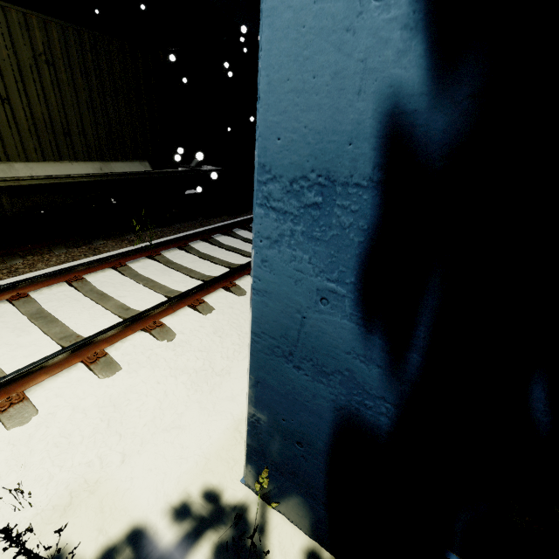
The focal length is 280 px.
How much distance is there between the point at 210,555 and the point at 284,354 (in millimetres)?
1630

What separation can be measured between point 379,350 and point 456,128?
2.80 ft

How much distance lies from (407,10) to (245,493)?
2997 mm

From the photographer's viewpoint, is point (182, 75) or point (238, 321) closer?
point (238, 321)

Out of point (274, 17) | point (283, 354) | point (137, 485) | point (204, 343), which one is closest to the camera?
point (274, 17)

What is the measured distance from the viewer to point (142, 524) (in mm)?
2061

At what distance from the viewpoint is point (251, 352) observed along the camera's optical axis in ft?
5.55

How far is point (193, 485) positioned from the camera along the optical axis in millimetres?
2305

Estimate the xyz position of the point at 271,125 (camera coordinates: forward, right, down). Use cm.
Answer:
(113, -3, -62)

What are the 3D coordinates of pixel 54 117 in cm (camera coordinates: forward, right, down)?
(550, -443, -319)

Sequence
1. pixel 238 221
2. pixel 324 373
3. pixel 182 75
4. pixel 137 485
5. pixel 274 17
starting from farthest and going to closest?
pixel 182 75
pixel 238 221
pixel 137 485
pixel 324 373
pixel 274 17

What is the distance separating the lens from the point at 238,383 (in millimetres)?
3293

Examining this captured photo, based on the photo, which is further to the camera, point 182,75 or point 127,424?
point 182,75

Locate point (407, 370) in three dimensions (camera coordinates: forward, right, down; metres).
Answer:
(1.18, 0.54, 0.38)

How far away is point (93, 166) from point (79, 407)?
18.3ft

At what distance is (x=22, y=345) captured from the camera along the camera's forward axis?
341 centimetres

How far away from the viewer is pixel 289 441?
1793mm

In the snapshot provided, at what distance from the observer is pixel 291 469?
1892 millimetres

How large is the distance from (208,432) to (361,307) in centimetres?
231

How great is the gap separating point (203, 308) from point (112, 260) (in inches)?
93.8

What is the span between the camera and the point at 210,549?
196 cm

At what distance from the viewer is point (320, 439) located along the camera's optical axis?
162cm

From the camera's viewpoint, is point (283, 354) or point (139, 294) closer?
point (283, 354)
